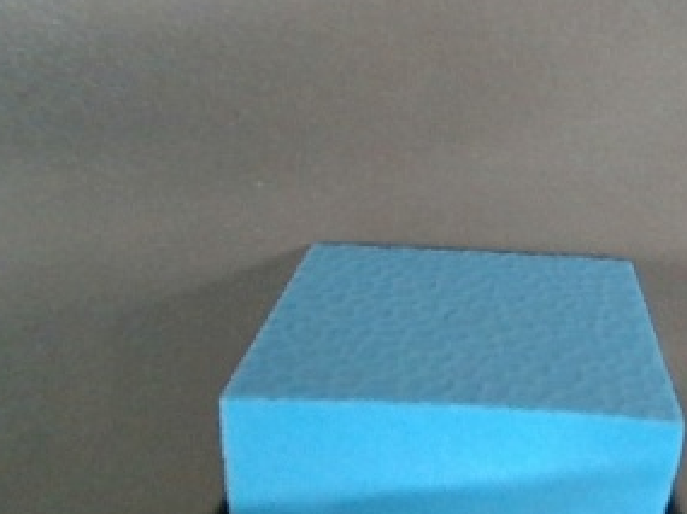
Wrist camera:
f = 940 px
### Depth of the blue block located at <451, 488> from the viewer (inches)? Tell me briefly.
Its depth is about 5.0 inches.

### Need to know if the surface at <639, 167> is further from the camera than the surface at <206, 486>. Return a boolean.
false

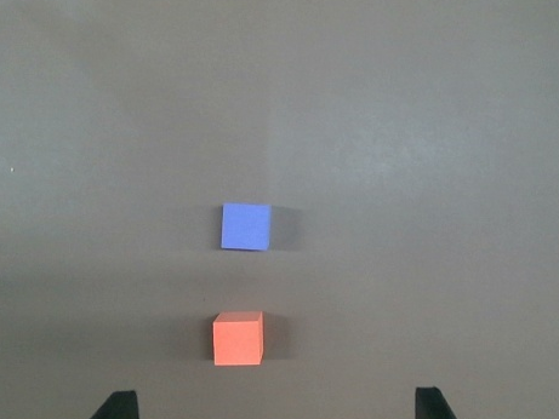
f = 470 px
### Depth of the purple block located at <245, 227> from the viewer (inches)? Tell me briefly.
Its depth is about 24.9 inches.

